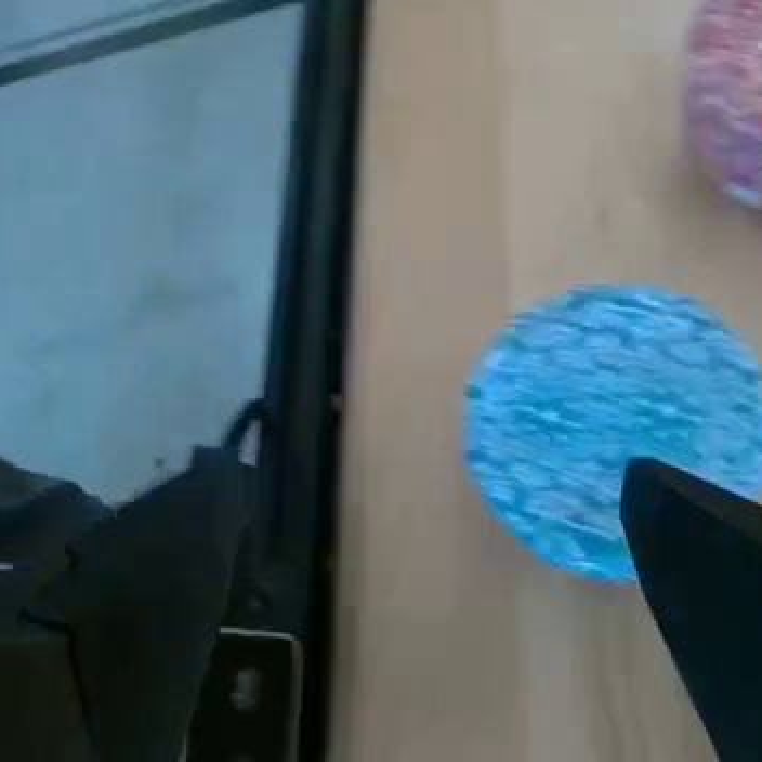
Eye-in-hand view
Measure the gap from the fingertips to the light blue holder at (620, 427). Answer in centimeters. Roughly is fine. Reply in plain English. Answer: I estimate 5 cm.
